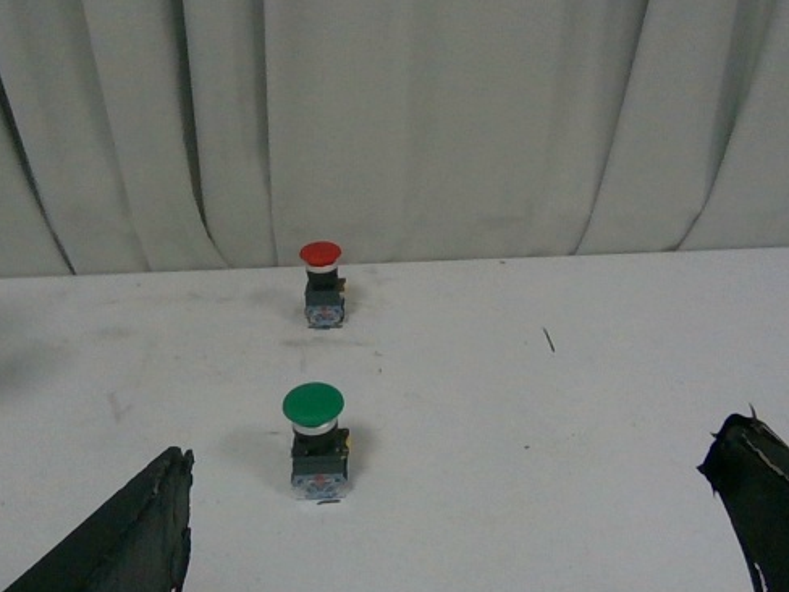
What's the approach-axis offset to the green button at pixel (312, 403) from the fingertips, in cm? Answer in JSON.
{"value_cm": 24.2}

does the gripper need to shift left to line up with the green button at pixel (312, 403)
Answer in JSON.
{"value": true}

